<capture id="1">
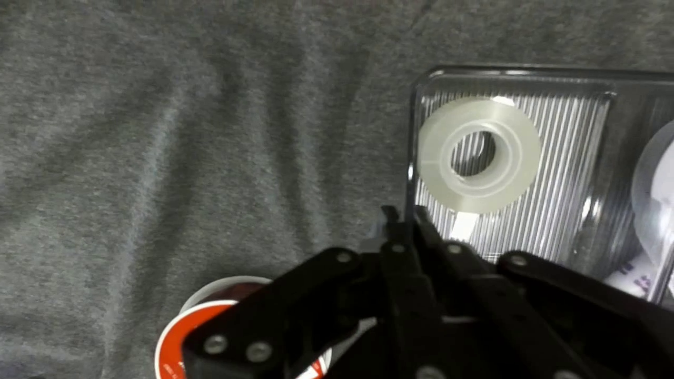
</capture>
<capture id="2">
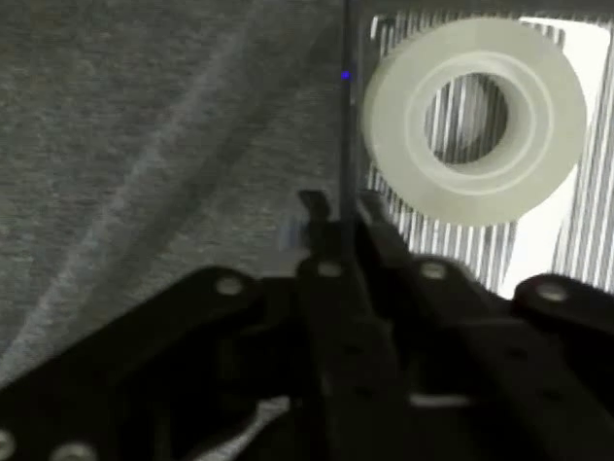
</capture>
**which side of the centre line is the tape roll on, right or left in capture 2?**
Right.

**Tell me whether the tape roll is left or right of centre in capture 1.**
Right.

